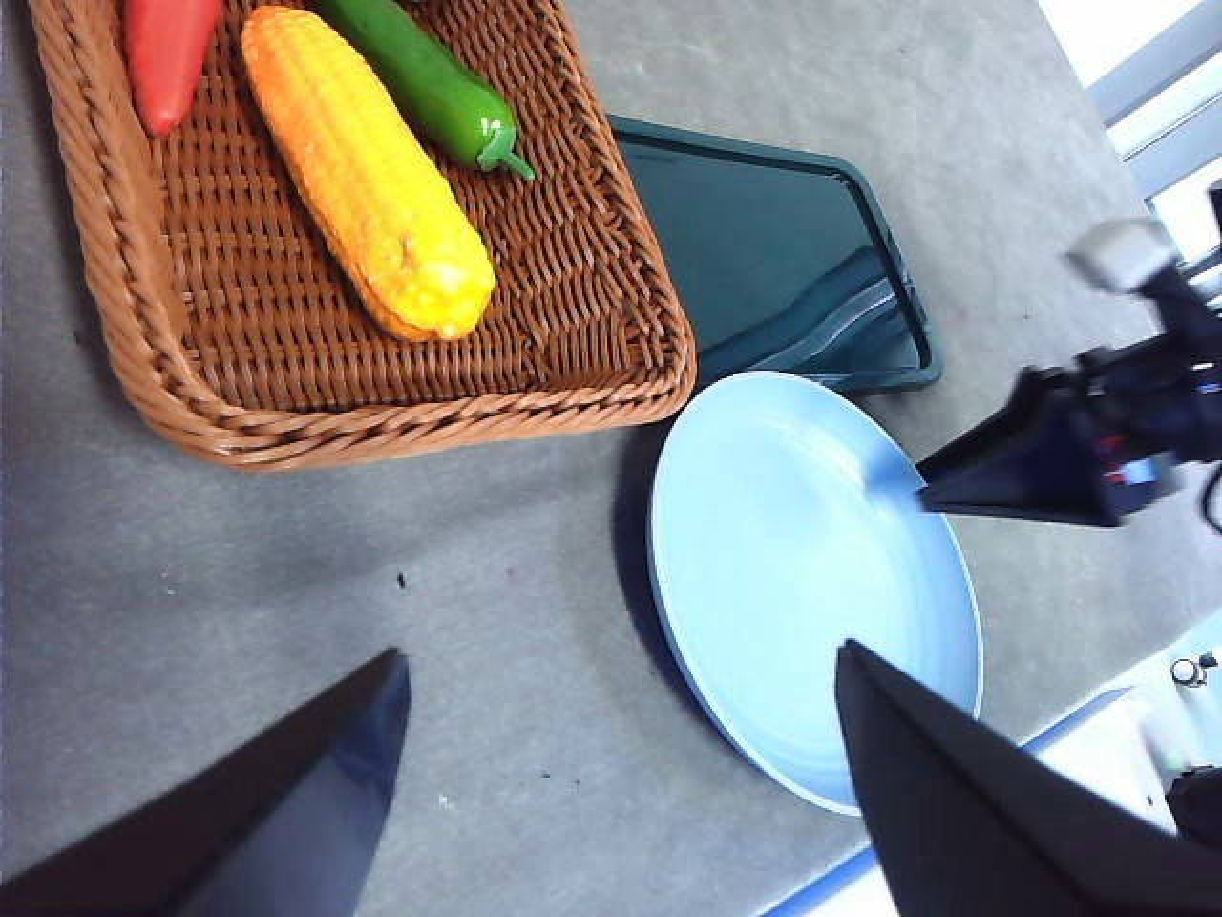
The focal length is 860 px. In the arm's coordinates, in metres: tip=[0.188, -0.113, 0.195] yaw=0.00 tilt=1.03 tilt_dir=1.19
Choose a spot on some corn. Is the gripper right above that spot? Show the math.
Corn: pixel (365, 174)
Where the gripper would land: (304, 845)
Error right in the picture ≈ -0.035 m, ignoring height (the point only appears right of the landing spot because of the viewpoint)
Error up in the picture ≈ 0.196 m
Picture right, in the arm's axes = (cos(yaw), sin(yaw)) = (cos(0.00), sin(0.00)) = (1.000, 0.000)
Picture up, in the arm's axes = (-sin(yaw), cos(yaw)) = (0.000, 1.000)
Move = error right * picture right + error up * picture up = -0.035 * (1.000, 0.000) + 0.196 * (0.000, 1.000) = (-0.035, 0.196) m
Goal = tip + move = (0.188, -0.113) + (-0.035, 0.196) = (0.153, 0.083) m
Length of the move = sqrt((-0.035)^2 + 0.196^2) = 0.199 m
Lined up (within 0.02 m)? 0.199 >= 0.02, so no
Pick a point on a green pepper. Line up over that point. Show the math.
Green pepper: pixel (428, 88)
Where the gripper would land: (304, 845)
Error right in the picture ≈ -0.017 m, ignoring height (the point only appears right of the landing spot because of the viewpoint)
Error up in the picture ≈ 0.269 m
Picture right, in the arm's axes = (cos(yaw), sin(yaw)) = (cos(0.00), sin(0.00)) = (1.000, 0.000)
Picture up, in the arm's axes = (-sin(yaw), cos(yaw)) = (0.000, 1.000)
Move = error right * picture right + error up * picture up = -0.017 * (1.000, 0.000) + 0.269 * (0.000, 1.000) = (-0.017, 0.269) m
Goal = tip + move = (0.188, -0.113) + (-0.017, 0.269) = (0.171, 0.156) m
Length of the move = sqrt((-0.017)^2 + 0.269^2) = 0.270 m
Lined up already (within 0.02 m)? 0.270 >= 0.02, so no
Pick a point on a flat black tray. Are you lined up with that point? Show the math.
Flat black tray: pixel (785, 249)
Where the gripper would land: (304, 845)
Error right in the picture ≈ 0.210 m
Error up in the picture ≈ 0.336 m
Picture right, in the arm's axes = (cos(yaw), sin(yaw)) = (cos(0.00), sin(0.00)) = (1.000, 0.000)
Picture up, in the arm's axes = (-sin(yaw), cos(yaw)) = (0.000, 1.000)
Move = error right * picture right + error up * picture up = 0.210 * (1.000, 0.000) + 0.336 * (0.000, 1.000) = (0.210, 0.336) m
Goal = tip + move = (0.188, -0.113) + (0.210, 0.336) = (0.398, 0.223) m
Length of the move = sqrt(0.210^2 + 0.336^2) = 0.396 m
Lined up (within 0.02 m)? 0.396 >= 0.02, so no
